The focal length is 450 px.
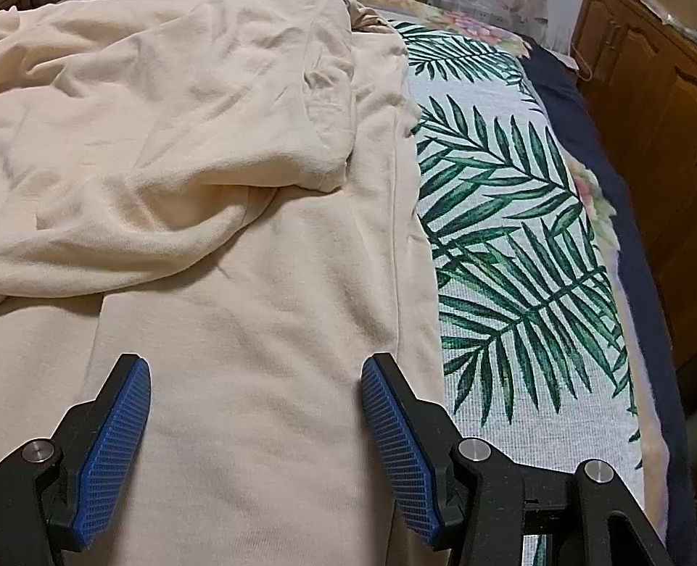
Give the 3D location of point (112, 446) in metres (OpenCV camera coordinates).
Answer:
(-0.048, 0.036, 0.081)

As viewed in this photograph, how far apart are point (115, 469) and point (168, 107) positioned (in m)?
0.162

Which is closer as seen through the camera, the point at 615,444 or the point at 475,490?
the point at 475,490

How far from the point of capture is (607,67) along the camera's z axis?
1.380 metres

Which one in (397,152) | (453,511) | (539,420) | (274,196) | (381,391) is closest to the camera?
(453,511)

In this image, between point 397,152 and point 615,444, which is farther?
point 397,152

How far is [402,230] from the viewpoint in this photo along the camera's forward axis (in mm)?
163

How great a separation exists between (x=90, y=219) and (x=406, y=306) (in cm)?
10.8

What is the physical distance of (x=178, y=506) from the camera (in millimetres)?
99

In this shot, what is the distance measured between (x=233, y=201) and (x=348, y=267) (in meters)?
0.045

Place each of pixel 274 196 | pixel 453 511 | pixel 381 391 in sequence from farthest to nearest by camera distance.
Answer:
pixel 274 196
pixel 381 391
pixel 453 511

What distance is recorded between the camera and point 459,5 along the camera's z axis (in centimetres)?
159.3

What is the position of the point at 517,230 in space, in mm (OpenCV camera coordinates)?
(72, -20, 179)

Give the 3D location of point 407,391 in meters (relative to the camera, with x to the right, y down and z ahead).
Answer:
(0.014, 0.025, 0.103)

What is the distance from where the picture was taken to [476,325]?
0.490 ft

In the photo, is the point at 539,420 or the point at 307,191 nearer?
the point at 539,420

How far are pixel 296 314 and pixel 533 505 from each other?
0.295 feet

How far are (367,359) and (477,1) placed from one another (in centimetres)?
195.0

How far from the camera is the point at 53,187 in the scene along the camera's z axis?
14.8 cm

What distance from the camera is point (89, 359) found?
11.9 centimetres

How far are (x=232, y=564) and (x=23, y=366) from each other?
0.089 m

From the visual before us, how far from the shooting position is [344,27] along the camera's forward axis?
0.231m

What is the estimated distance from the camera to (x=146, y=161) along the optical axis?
0.159 metres
